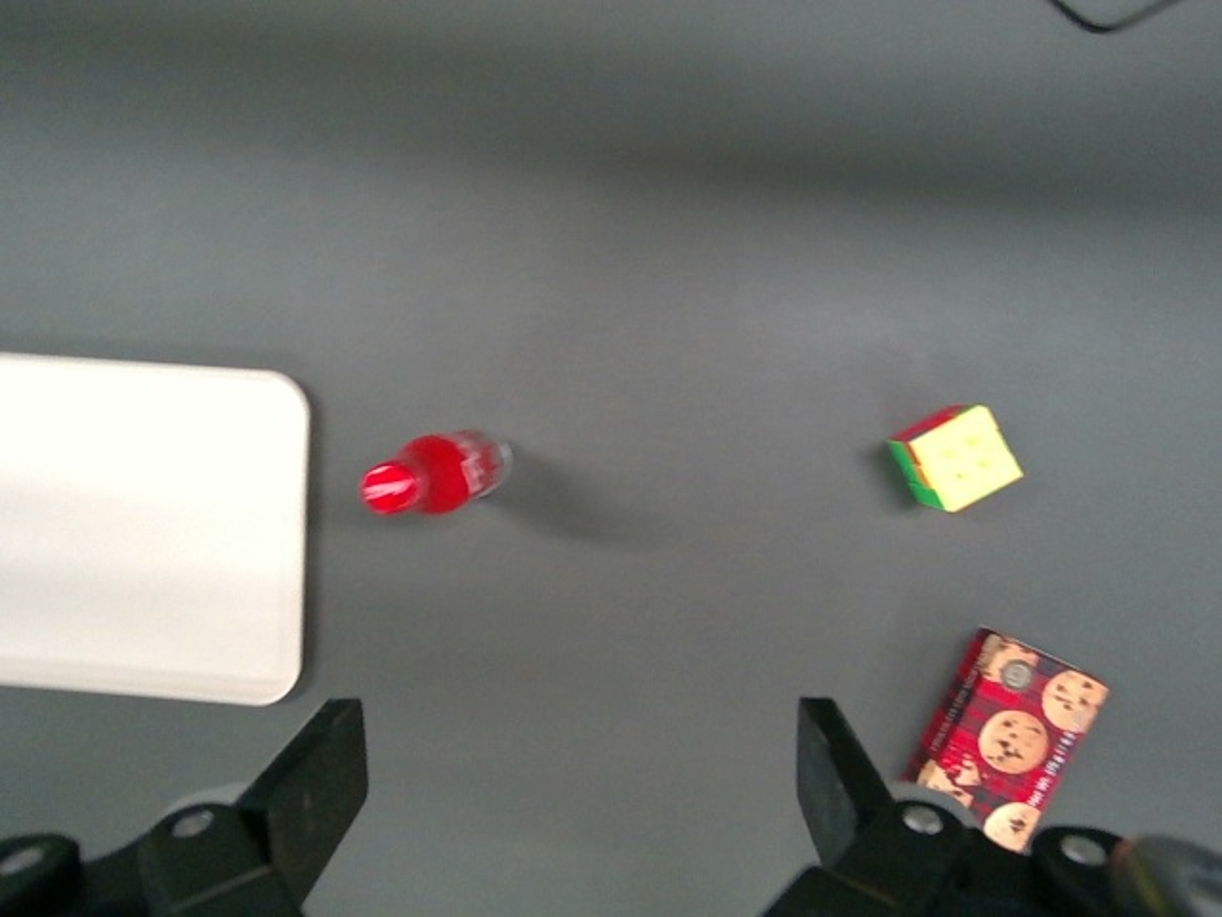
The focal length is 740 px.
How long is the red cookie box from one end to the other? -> approximately 5.0 inches
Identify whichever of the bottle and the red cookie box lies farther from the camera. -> the red cookie box
